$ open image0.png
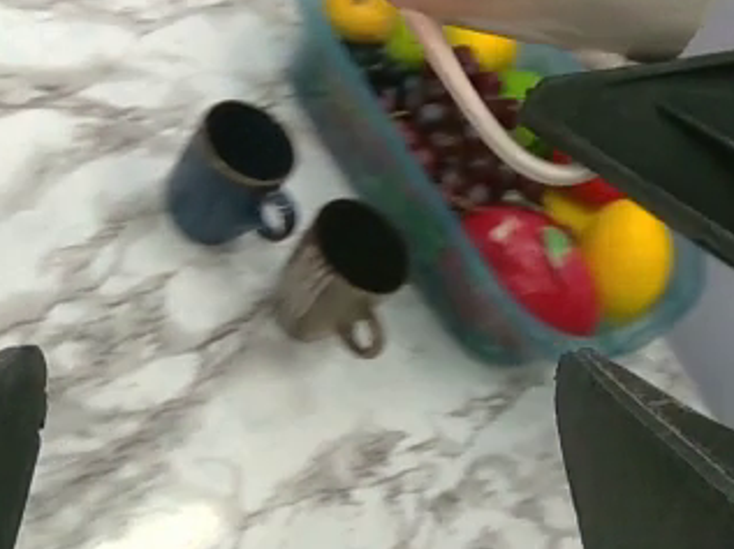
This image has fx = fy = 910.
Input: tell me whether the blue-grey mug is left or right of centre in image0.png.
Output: Left
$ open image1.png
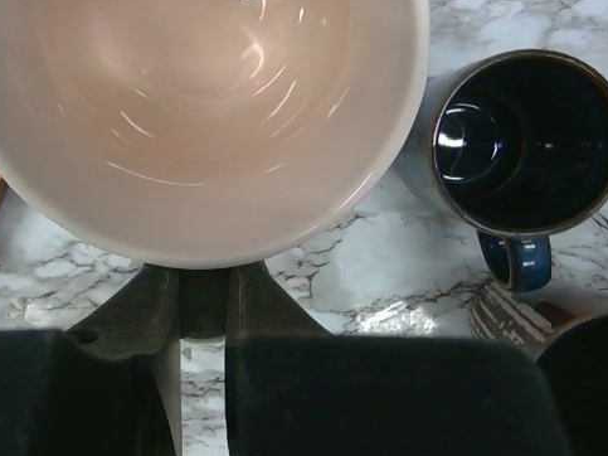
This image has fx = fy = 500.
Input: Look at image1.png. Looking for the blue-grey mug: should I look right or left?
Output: Right
